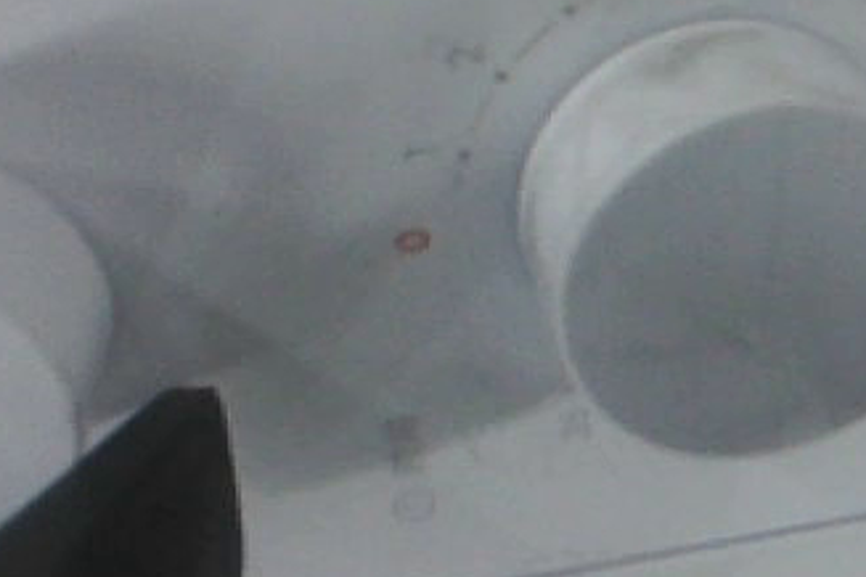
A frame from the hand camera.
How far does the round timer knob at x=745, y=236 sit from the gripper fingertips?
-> 1.1 in
